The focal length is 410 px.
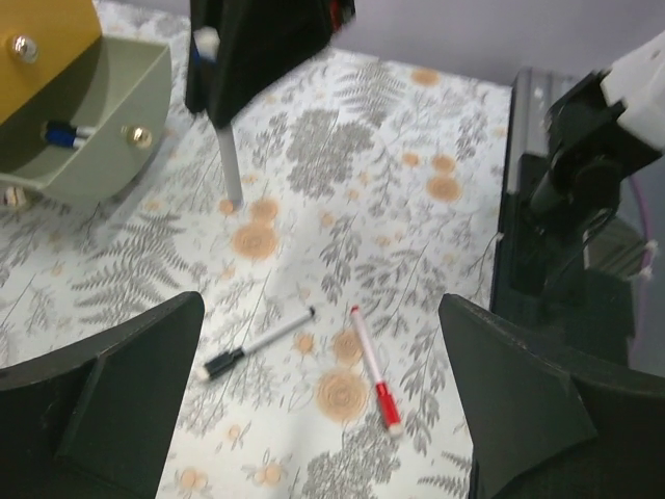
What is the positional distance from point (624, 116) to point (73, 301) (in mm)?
478

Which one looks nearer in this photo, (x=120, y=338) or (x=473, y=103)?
(x=120, y=338)

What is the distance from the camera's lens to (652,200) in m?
0.467

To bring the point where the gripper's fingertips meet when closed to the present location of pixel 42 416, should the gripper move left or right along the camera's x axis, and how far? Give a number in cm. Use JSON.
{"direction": "left", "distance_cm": 4.5}

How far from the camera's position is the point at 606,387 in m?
0.065

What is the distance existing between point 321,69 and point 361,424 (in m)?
0.481

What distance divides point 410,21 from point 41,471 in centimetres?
66.5

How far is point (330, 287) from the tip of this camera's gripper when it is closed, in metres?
0.236

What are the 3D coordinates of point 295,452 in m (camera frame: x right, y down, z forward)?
(-0.022, 0.150, 0.304)

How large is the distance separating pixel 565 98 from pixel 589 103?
0.029 meters

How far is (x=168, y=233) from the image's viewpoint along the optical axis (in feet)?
1.352

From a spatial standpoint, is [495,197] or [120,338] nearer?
[120,338]

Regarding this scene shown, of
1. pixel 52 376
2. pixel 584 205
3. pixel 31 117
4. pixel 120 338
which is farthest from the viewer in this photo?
pixel 31 117

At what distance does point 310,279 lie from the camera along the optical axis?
38.9 cm

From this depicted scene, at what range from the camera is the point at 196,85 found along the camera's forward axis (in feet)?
0.706

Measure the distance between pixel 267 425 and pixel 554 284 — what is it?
0.974 ft

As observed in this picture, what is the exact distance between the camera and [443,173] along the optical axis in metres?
0.478

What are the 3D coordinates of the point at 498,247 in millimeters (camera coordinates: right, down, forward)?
(181, -6, 422)

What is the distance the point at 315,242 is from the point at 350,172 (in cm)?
10.9

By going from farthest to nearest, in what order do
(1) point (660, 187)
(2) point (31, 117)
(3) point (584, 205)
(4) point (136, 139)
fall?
(1) point (660, 187)
(2) point (31, 117)
(4) point (136, 139)
(3) point (584, 205)

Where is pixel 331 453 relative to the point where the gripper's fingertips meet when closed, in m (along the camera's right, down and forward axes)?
(0.007, 0.133, 0.156)

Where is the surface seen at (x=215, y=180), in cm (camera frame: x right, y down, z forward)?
(-12.1, -8.1, 45.5)

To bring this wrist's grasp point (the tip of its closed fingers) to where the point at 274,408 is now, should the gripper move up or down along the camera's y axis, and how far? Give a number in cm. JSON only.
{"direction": "down", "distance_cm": 10.5}

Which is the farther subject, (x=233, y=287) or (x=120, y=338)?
(x=233, y=287)

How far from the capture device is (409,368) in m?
0.344

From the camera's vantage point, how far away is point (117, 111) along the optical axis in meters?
0.374

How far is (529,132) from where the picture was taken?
0.525 metres
